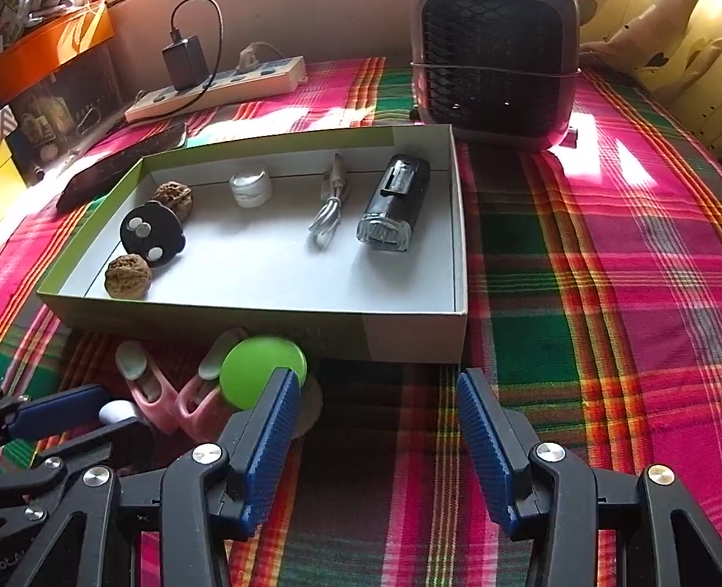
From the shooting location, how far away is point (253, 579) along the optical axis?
110mm

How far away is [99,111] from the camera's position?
506mm

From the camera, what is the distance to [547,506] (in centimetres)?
6.4

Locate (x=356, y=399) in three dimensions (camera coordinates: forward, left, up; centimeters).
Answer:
(15.5, 0.2, -4.3)

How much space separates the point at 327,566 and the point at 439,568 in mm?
39

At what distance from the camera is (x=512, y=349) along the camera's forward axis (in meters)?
0.158

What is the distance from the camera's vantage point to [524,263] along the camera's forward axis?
188mm

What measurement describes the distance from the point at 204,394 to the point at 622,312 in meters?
0.191

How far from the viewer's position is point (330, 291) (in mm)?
193

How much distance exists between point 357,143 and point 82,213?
0.891 ft

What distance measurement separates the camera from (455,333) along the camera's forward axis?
14.0 cm

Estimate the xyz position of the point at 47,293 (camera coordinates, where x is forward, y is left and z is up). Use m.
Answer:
(0.182, 0.191, -0.002)

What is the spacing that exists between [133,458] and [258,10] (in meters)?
0.592

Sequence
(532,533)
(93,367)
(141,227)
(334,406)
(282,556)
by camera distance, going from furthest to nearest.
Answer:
1. (141,227)
2. (93,367)
3. (334,406)
4. (282,556)
5. (532,533)

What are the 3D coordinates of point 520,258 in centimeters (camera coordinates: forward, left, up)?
(19.1, -8.3, 1.8)

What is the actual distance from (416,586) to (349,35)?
0.601m

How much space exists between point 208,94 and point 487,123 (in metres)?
0.340

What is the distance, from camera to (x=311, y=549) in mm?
117

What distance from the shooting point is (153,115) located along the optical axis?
425 mm

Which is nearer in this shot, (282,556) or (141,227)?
(282,556)

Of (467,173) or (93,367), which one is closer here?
(93,367)

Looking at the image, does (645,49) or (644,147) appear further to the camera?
(645,49)

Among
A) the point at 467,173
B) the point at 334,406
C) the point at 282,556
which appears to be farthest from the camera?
the point at 467,173
